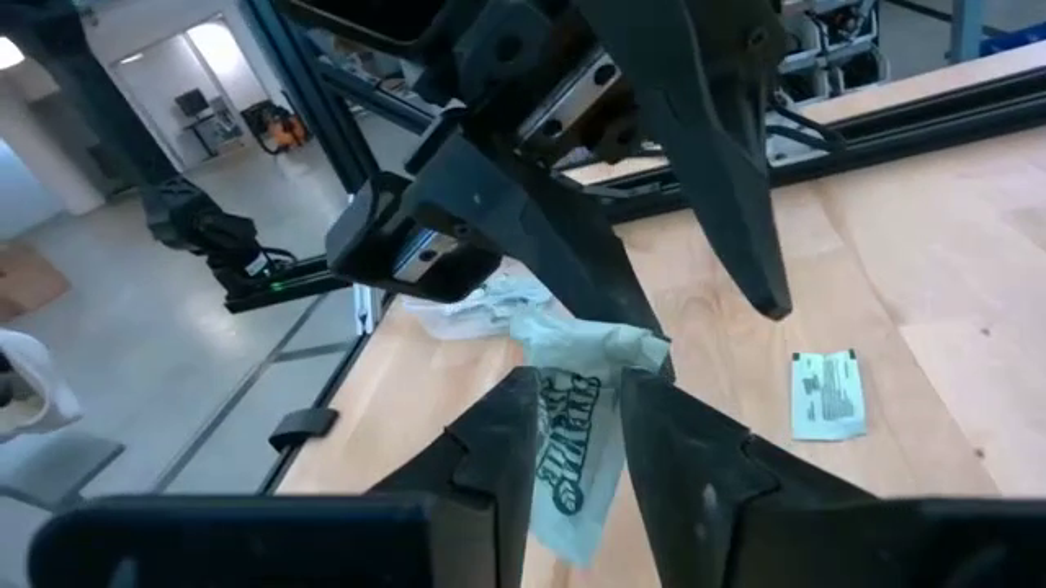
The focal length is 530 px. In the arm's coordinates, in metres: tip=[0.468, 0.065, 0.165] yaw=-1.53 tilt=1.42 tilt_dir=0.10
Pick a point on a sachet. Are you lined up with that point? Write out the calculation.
Sachet: at (569, 433)
Where the gripper would land if it went straight down: (600, 446)
Error right in the picture ≈ -0.005 m
Error up in the picture ≈ 0.000 m
Picture right, in the arm's axes = (cos(yaw), sin(yaw)) = (cos(-1.53), sin(-1.53)) = (0.041, -0.999)
Picture up, in the arm's axes = (-sin(yaw), cos(yaw)) = (0.999, 0.041)
Move = error right × picture right + error up × picture up = -0.005 × (0.041, -0.999) + 0.000 × (0.999, 0.041) = (0.000, 0.005) m
Target = tip + move = (0.468, 0.065) + (0.000, 0.005) = (0.468, 0.070) m
Length of the move = √(0.000² + 0.005²) = 0.005 m
Lined up (within 0.02 m)? 0.005 < 0.02, so yes
